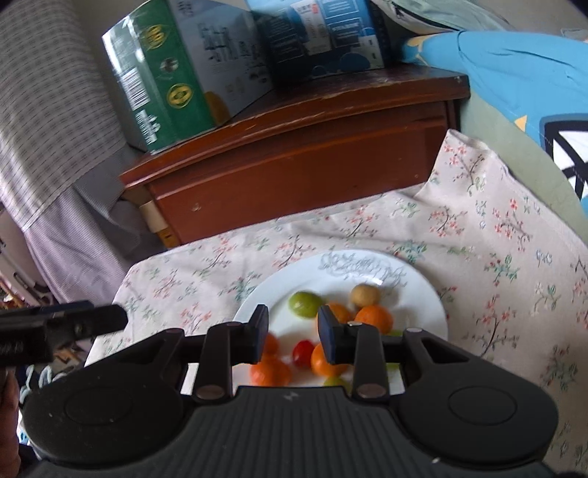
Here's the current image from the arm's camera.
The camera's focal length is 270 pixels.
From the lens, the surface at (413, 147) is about 308 millimeters away.
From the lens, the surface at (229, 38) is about 328 millimeters away.
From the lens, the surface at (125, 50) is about 224 millimeters away.
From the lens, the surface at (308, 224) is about 370 millimeters away.
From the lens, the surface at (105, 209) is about 482 millimeters away.
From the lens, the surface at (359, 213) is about 361 millimeters away.
